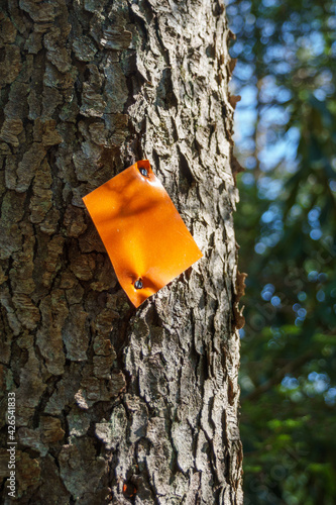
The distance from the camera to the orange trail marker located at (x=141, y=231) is 67.9 centimetres.
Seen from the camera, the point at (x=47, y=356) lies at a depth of 64.5 centimetres.
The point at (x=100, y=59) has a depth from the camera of 68.7 centimetres.
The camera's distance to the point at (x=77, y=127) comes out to 67.6 centimetres.
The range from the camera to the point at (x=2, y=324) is 65.1 centimetres.
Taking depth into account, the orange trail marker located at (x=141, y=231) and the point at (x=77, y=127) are 12.3 centimetres apart.
